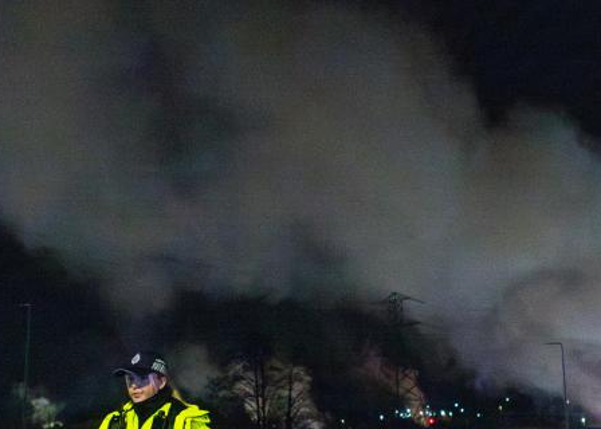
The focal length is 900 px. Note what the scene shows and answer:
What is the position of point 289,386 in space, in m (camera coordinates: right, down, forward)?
(-0.93, 13.78, 70.83)

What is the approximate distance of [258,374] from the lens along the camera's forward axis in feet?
233

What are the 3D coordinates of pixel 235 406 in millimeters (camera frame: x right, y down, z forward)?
(-4873, 14463, 66416)

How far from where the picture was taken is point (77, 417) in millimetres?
59386

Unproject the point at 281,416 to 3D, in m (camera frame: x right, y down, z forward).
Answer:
(-1.51, 15.60, 68.44)

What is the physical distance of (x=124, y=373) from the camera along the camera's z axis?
4241 mm

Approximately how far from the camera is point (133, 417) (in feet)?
13.7

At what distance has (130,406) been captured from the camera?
13.9 feet

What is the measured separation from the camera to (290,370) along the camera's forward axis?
72155 mm

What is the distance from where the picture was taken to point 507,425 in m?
79.5

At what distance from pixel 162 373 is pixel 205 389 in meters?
65.4

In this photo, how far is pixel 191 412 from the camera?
414 cm

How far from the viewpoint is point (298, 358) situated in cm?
7497
